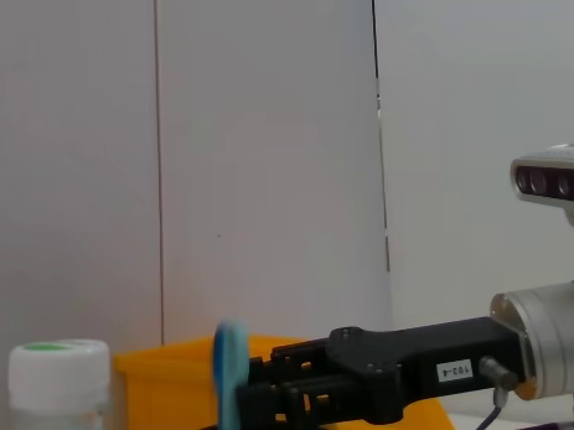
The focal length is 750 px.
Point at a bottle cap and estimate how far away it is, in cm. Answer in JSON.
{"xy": [58, 362], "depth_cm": 23.7}
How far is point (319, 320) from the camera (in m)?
0.815
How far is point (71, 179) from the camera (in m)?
0.571
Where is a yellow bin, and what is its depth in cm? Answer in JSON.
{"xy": [170, 374], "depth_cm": 55.1}
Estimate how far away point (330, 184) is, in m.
0.860
